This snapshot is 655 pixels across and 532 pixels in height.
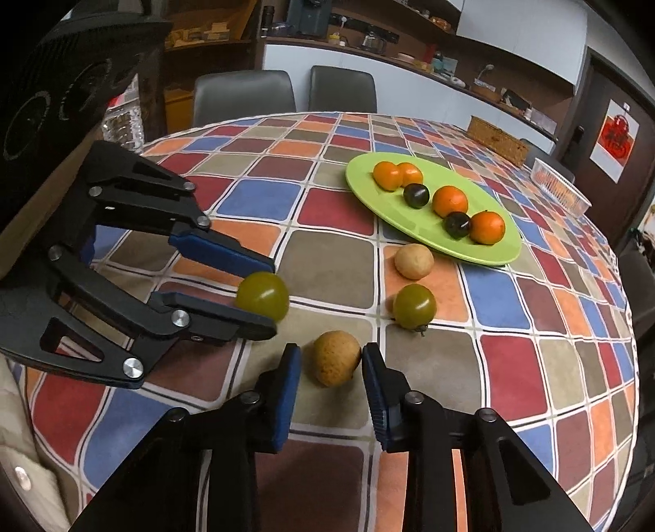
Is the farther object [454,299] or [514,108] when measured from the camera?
[514,108]

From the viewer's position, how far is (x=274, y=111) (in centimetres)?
73.9

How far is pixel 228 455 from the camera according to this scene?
1.95 inches

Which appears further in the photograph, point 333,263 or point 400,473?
point 333,263

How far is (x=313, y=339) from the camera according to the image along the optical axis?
141 millimetres

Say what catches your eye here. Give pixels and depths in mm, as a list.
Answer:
- brown fruit (337, 358): 110 mm

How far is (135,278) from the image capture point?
14.5 cm

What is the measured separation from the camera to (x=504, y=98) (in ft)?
3.95

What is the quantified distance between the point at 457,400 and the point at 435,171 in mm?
305

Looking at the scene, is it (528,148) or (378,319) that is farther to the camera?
(528,148)

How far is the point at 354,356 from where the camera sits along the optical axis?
11.4 cm

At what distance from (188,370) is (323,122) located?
518 millimetres

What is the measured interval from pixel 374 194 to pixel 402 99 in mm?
1477

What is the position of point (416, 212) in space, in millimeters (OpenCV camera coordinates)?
(88, -71, 243)

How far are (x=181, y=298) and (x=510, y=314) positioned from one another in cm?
23.3

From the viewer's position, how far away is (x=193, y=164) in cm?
26.8

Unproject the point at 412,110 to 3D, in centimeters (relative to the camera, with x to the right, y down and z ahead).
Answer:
(53.7, -113.4, 132.4)

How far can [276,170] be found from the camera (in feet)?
0.89
